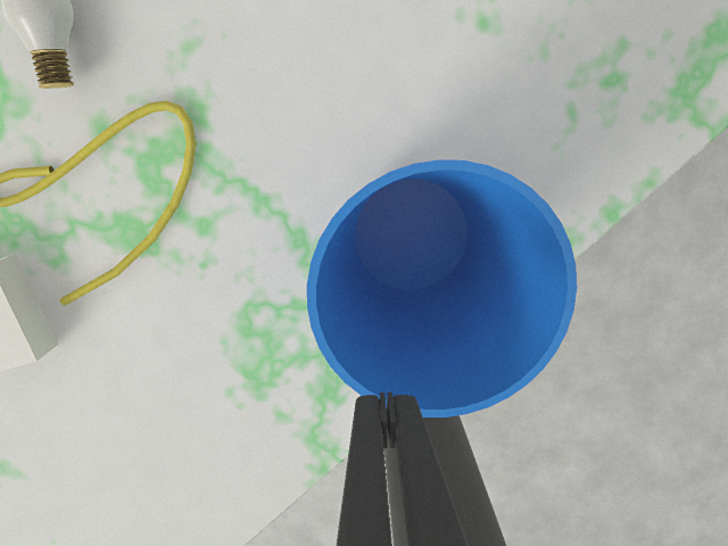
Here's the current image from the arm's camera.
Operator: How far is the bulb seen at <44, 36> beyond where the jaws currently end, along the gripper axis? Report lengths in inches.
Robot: About 4.0 in, forward only.
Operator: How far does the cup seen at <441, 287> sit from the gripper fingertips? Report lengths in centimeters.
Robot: Looks like 10.8 cm.
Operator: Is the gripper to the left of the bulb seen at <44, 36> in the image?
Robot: no
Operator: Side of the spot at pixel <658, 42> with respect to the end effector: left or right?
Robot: For the spot at pixel <658, 42>, it's right.
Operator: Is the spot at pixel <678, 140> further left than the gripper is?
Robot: no
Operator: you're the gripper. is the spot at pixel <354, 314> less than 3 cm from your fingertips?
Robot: no
